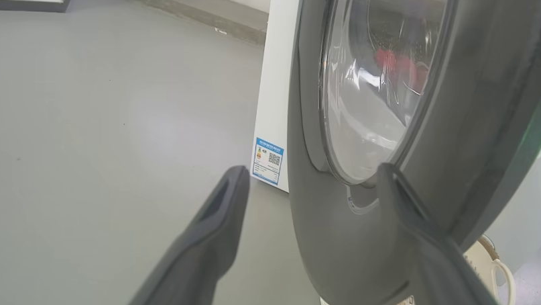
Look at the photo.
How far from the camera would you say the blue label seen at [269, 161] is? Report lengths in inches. Roughly 29.9 inches.
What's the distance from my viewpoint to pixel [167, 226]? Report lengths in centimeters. Roughly 71.1 centimeters.
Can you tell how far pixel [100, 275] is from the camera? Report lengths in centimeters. Roughly 61.5 centimeters.
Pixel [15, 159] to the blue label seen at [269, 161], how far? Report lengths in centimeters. Roughly 59.2 centimeters.
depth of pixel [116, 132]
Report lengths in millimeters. Roughly 937 millimeters.
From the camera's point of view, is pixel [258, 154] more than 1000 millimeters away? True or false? False.
